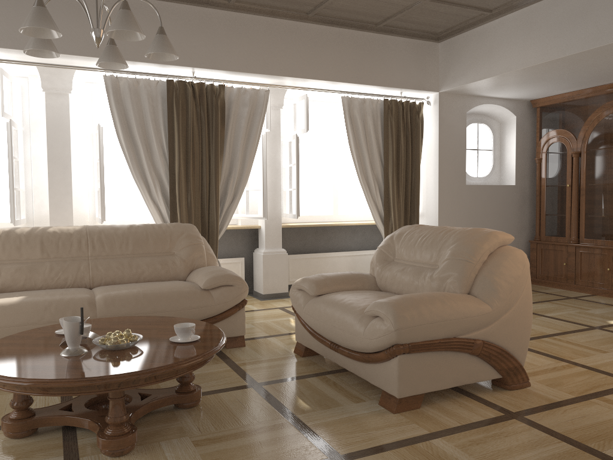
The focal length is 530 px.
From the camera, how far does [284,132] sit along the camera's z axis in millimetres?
6316

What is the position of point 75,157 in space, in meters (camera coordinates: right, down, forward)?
(-2.30, -0.72, 5.29)

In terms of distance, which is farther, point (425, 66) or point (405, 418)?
point (425, 66)

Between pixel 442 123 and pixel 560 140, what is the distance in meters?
1.46

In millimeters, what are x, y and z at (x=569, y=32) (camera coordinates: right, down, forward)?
(2251, -1693, 4542)

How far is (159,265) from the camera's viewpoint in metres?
4.13

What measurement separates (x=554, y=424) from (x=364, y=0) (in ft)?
12.7

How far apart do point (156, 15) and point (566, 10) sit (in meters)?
3.56

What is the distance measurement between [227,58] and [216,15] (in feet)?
1.30

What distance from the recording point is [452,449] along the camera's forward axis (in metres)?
2.29

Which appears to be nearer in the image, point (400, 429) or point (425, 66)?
point (400, 429)

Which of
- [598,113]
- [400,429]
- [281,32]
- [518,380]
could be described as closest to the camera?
[400,429]

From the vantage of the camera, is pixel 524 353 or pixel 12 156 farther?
pixel 12 156

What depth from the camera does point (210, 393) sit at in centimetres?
299

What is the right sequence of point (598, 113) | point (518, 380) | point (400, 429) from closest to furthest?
point (400, 429) → point (518, 380) → point (598, 113)

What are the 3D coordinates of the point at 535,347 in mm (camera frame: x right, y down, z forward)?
(1656, 851, 3839)

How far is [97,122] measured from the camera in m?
5.43

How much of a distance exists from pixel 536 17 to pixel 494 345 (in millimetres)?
3388

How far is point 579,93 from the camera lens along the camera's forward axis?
602 centimetres

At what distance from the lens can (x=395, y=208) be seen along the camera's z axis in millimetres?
5917

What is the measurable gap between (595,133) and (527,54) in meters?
1.61

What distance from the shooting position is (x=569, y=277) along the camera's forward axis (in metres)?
6.20

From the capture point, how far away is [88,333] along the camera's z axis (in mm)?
2599
